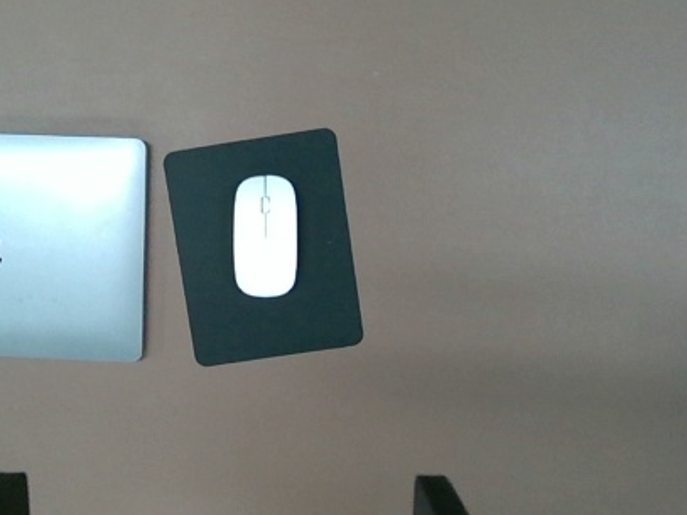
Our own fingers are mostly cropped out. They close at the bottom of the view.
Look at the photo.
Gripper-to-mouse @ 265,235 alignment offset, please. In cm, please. right by 1.3; up by 4.8
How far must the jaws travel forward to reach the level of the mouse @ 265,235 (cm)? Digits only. 44.6
